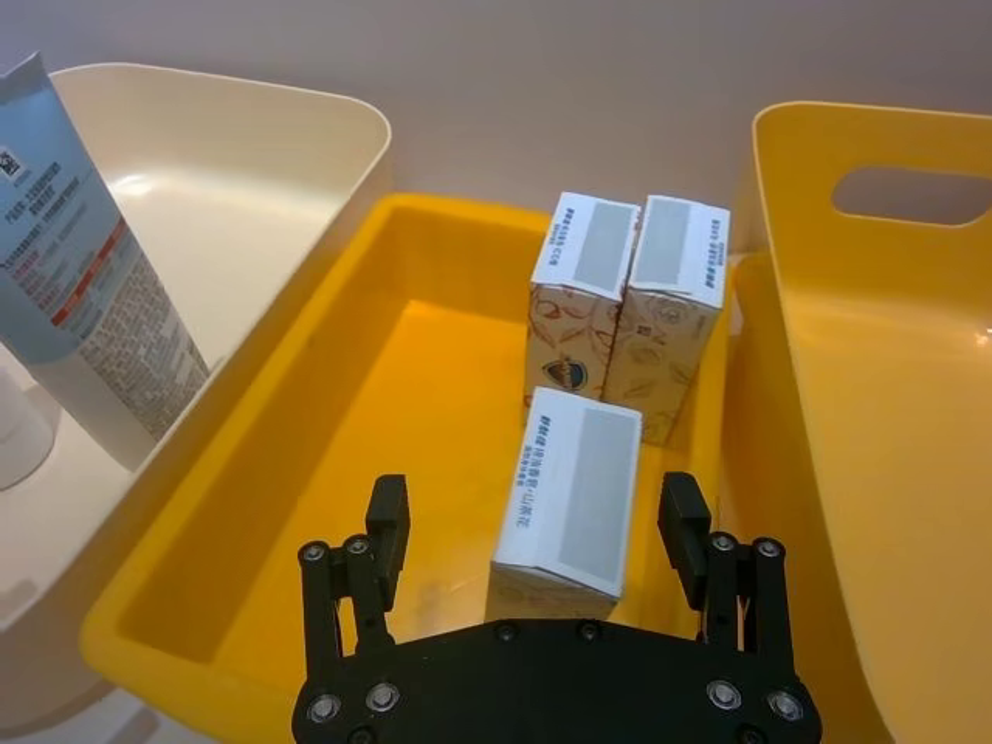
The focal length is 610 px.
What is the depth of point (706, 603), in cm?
13.7
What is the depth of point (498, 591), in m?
0.18
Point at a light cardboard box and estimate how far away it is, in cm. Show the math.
Pixel: (572, 493)
Endpoints: (510, 501), (630, 516)
Span in pixels = √((630 − 510)² + (516 − 501)²) = 121 px
Physical span ≈ 3.4 cm
Distance from the camera = focal length × physical span / span in pixels = 610 × 3.4 / 121 = 17.1 cm
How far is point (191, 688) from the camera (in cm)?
16.8
